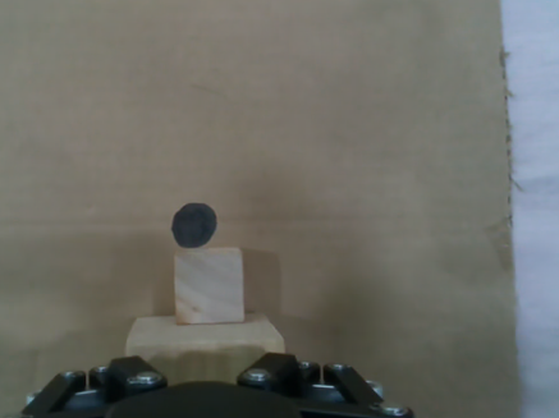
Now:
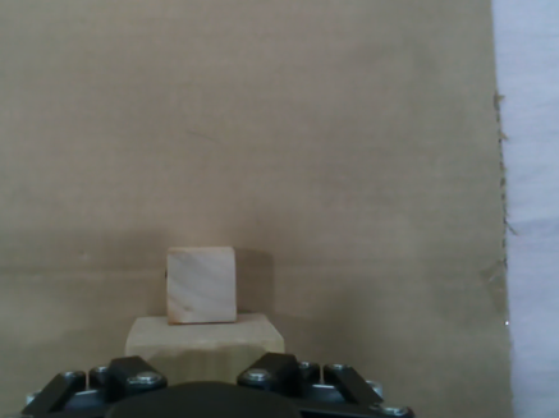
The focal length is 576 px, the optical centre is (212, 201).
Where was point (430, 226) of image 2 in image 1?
[435, 183]
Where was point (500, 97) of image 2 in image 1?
[506, 54]
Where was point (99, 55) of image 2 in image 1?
[106, 10]
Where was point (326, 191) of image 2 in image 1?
[332, 147]
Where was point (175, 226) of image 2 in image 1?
[182, 181]
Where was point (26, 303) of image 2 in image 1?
[33, 256]
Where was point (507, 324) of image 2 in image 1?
[512, 280]
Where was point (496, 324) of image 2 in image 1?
[502, 281]
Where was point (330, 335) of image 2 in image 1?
[335, 290]
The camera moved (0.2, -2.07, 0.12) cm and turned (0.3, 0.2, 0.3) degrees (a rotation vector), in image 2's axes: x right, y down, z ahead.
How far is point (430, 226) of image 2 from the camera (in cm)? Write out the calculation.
Same point in image 1: (435, 183)
Lens distortion: small
Without the rotation = (435, 183) rotated by (-0.3, -0.2, -0.3) degrees = (433, 185)
Shift in y = 185 - 226 = -41 px
Pixels from centre = 185 - 201 = -16 px
Depth = (focal length * move down - pixels from centre * move ahead) / shift = (576 * (-2.07) - (-16) * 0.12) / (-41) = (-1192.32 - (-1.92)) / (-41) = -1190.4 / (-41) = 29.0 cm
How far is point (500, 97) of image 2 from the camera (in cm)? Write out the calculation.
Same point in image 1: (506, 54)
Lens distortion: small
Without the rotation = (506, 54) rotated by (-0.3, -0.2, -0.3) degrees = (502, 56)
Shift in y = 56 - 97 = -41 px
Pixels from centre = 56 - 201 = -145 px
Depth = (focal length * move down - pixels from centre * move ahead) / shift = (576 * (-2.07) - (-145) * 0.12) / (-41) = (-1192.32 - (-17.4)) / (-41) = -1174.92 / (-41) = 28.7 cm
